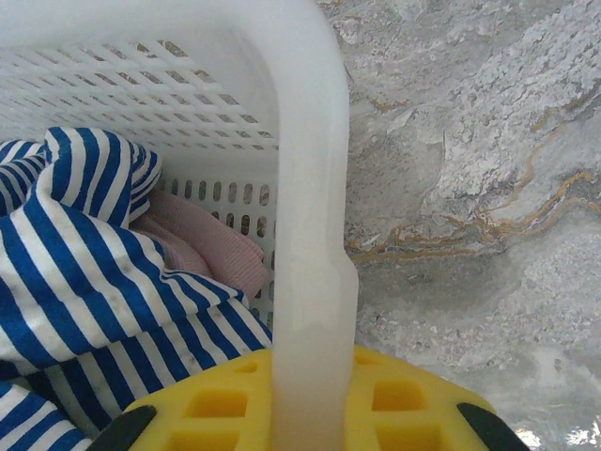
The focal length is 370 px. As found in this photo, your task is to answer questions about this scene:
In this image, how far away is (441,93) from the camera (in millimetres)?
166

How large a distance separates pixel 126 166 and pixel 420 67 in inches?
5.31

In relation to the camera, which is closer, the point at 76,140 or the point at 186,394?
the point at 186,394

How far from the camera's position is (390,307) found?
17.8 cm

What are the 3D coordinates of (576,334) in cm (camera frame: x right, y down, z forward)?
(11.4, 4.5, 15.1)

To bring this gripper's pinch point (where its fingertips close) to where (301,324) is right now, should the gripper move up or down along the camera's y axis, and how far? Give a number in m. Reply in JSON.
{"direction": "up", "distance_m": 0.018}

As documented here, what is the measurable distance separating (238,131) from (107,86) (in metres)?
0.046

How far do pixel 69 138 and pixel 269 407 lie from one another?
4.48 inches

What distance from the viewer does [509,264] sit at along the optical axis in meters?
0.159

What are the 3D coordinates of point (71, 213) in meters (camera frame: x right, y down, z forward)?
(-0.069, -0.004, 0.109)

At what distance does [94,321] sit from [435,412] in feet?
0.307

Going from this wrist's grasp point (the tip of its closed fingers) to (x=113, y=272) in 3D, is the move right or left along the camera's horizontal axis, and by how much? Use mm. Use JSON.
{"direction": "left", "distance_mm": 58}

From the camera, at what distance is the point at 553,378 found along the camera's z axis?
155 millimetres

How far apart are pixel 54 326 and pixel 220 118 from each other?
8.4cm

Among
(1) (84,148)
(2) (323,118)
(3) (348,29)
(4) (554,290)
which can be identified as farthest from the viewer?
(3) (348,29)

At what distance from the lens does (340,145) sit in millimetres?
65

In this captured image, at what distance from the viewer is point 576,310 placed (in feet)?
0.495

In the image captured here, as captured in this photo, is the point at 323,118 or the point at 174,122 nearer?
the point at 323,118

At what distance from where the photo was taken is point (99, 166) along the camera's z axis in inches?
4.99

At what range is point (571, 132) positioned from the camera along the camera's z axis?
0.489 ft

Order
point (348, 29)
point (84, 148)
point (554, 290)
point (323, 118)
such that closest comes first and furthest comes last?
point (323, 118), point (84, 148), point (554, 290), point (348, 29)

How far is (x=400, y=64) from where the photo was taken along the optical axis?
0.563 ft

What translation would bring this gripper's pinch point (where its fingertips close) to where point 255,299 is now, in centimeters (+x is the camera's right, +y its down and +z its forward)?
(-2.4, 0.0, 8.6)

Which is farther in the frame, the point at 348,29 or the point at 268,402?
the point at 348,29

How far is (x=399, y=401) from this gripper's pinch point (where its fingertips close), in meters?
0.028

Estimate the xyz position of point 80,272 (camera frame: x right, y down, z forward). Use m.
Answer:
(-0.064, 0.013, 0.106)

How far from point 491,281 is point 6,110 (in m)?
0.219
